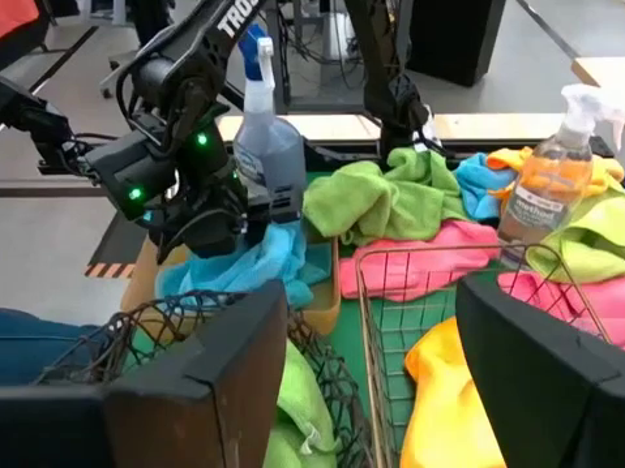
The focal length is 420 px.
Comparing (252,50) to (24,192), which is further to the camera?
(24,192)

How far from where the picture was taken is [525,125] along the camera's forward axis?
0.81 meters

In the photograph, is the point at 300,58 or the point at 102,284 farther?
the point at 300,58

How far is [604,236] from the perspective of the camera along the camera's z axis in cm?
49.6

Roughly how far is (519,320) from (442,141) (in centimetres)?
75.2

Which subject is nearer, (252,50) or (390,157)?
(252,50)

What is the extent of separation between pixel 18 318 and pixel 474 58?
2697mm

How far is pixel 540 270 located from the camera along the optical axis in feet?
1.68

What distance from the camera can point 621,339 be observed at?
17.76 inches

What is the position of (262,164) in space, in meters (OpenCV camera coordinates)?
(-0.069, -0.098, 0.604)

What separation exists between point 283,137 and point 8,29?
3.29 meters

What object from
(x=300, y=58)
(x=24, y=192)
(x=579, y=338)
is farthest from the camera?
(x=300, y=58)

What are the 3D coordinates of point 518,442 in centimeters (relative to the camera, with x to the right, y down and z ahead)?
(3.9, 3.9, 7.7)

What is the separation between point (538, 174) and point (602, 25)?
3705 millimetres

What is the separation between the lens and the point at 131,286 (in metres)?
0.52

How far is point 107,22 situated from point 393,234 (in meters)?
2.57

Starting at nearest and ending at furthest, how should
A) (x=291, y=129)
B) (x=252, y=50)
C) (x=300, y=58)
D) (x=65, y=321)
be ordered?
(x=252, y=50) < (x=291, y=129) < (x=65, y=321) < (x=300, y=58)

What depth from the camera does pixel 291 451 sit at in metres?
0.33

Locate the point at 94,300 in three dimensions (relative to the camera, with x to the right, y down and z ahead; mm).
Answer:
(-808, 247, 1598)

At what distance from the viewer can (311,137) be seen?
0.81m

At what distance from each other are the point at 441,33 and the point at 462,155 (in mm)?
2269

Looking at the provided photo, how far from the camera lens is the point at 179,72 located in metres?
0.37

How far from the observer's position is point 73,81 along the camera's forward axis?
9.228 feet
